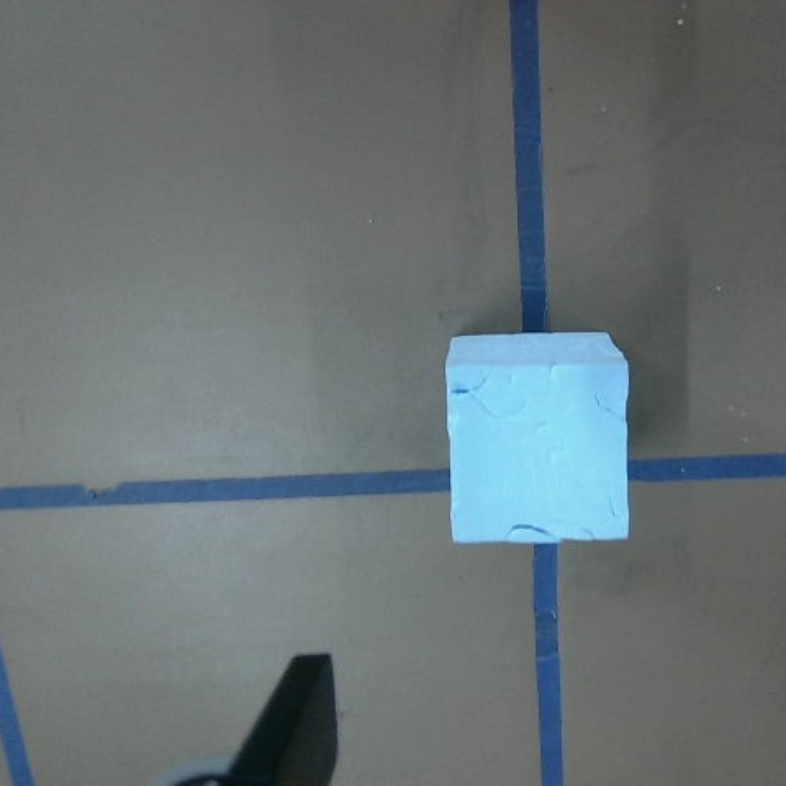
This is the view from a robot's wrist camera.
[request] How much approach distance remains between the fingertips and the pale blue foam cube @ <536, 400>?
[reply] 0.088 metres
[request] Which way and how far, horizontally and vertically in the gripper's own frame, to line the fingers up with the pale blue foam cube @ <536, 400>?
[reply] 0.002 metres left, 0.046 metres up
